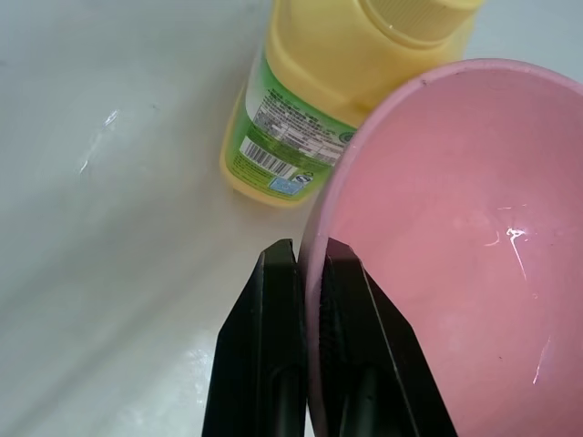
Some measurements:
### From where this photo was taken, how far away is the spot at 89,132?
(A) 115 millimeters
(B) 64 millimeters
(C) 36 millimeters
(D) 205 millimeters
D

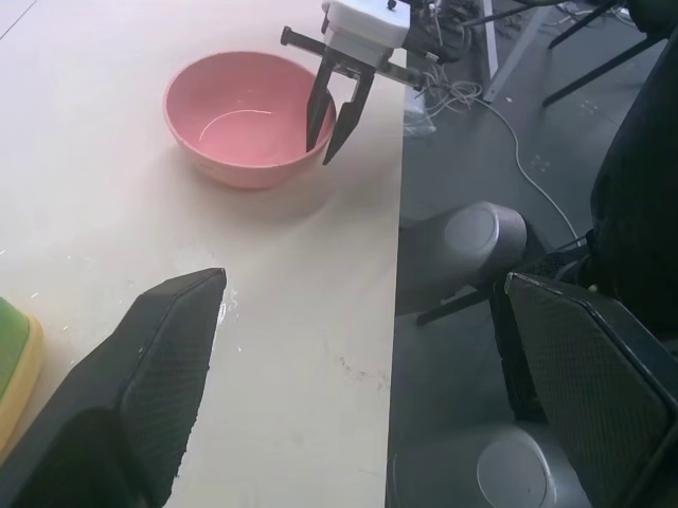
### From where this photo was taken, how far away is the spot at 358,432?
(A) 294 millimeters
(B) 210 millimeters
A

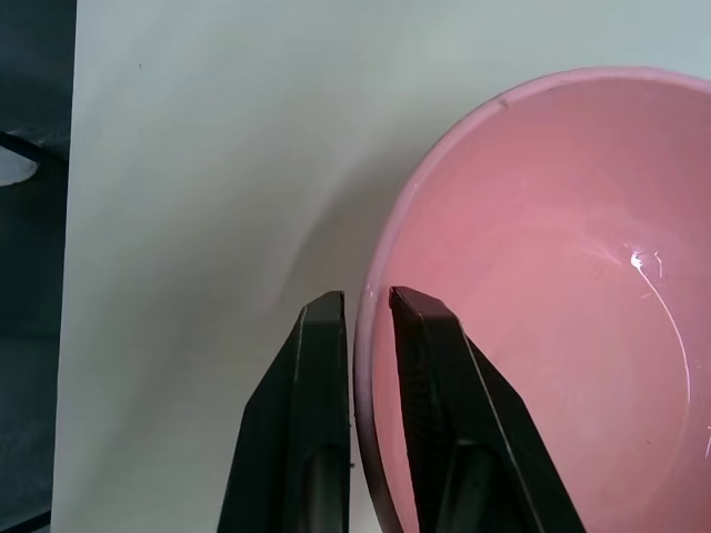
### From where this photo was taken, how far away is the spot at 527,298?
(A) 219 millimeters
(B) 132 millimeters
B

